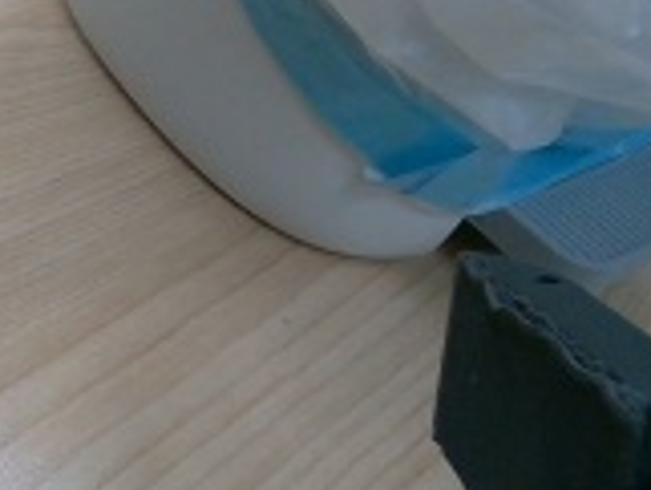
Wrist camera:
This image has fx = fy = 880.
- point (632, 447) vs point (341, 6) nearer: point (632, 447)
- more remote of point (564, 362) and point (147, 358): point (147, 358)
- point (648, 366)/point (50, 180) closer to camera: point (648, 366)
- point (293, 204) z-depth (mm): 233
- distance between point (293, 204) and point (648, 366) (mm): 152
